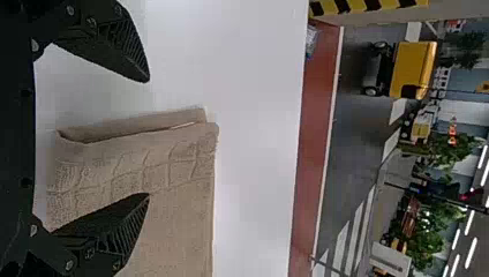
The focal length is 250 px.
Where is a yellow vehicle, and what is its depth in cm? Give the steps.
Position in the image: (399, 66)
Edges: (397, 97), (401, 43)
Size in pixels = √((401 - 397)² + (97 - 43)²) = 54 px
Real size ≈ 69.9 cm
Depth = focal length · real size / size in pixels = 250 · 69.9 / 54 = 323.6 cm
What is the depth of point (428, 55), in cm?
306.3
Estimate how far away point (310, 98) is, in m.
2.358
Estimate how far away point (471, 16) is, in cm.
176.7
